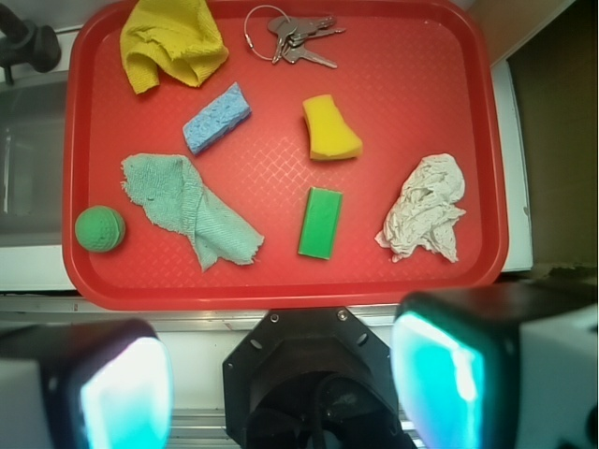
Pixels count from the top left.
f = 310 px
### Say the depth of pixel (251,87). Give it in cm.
29.2 cm

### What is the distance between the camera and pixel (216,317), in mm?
283 mm

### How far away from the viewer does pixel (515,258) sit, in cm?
28.8 cm

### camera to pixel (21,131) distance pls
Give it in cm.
29.4 cm

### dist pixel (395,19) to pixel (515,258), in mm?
267 mm

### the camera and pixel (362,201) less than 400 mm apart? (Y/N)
Y

